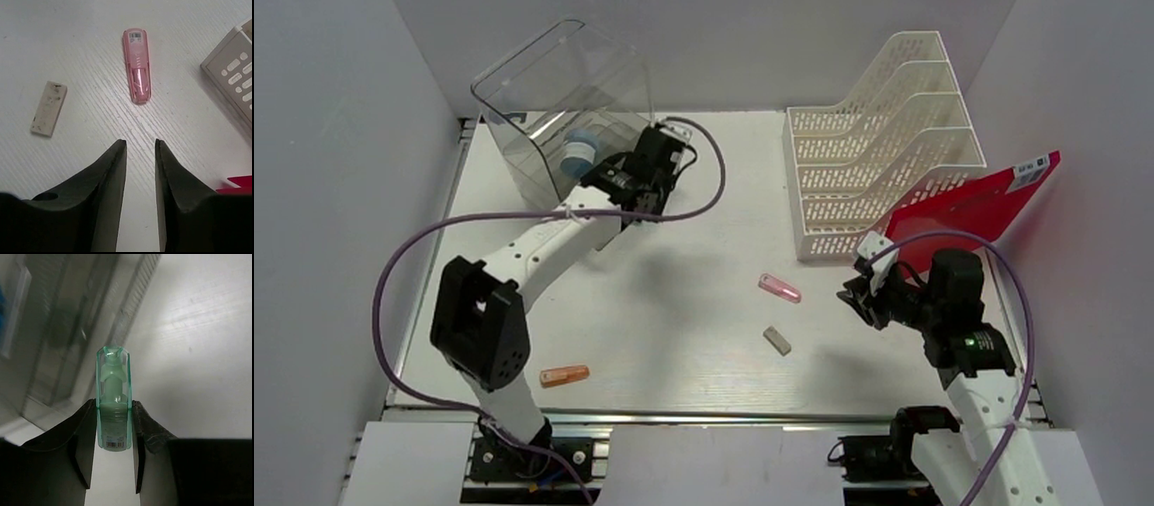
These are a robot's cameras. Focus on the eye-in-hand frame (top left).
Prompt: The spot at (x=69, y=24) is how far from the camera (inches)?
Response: 12.5 in

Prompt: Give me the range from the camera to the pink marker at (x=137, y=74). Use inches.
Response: 11.9 in

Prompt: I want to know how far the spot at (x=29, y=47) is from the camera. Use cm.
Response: 30.7 cm

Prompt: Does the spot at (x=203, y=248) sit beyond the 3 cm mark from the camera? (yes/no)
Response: yes

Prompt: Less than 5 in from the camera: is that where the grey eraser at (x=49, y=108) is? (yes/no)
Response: no

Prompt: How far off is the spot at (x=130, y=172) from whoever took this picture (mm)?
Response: 291 mm

